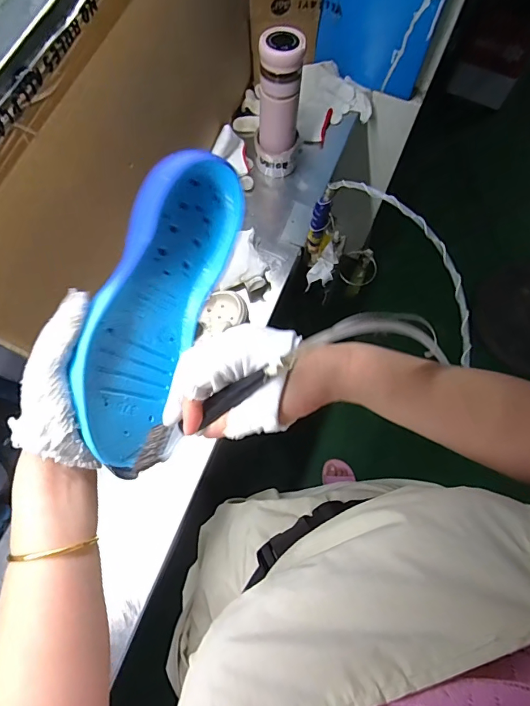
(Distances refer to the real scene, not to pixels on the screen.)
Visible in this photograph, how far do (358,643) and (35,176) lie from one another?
470 millimetres

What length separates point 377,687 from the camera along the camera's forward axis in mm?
203

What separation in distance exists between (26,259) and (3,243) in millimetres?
31

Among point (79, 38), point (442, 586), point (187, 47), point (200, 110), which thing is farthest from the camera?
point (200, 110)

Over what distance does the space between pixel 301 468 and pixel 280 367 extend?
1.117 meters

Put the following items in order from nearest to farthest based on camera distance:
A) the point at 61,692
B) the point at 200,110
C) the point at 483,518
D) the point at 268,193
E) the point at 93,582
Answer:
the point at 483,518, the point at 61,692, the point at 93,582, the point at 200,110, the point at 268,193

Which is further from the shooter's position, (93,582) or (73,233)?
(73,233)

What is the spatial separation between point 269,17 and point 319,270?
0.454 meters

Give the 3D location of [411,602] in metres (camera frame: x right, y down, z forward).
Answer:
(0.076, 0.130, 0.225)

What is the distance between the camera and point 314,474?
53.35 inches

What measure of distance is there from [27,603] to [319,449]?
111.6 centimetres

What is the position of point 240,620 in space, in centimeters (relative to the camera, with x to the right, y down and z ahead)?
(-1.5, 16.4, 26.4)

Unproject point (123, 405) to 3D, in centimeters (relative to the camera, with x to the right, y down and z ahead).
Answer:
(-11.4, 4.3, 34.9)

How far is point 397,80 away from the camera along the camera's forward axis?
2.810 ft

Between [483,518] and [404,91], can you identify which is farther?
[404,91]

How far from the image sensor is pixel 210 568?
427 mm

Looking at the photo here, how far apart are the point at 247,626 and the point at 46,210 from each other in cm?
42.7

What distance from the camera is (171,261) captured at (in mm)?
356

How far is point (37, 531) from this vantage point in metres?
0.313

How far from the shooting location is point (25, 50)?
1.230 ft

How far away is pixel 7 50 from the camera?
1.208 feet

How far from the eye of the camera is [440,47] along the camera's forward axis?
807 millimetres

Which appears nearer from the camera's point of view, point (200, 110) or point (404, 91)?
point (200, 110)
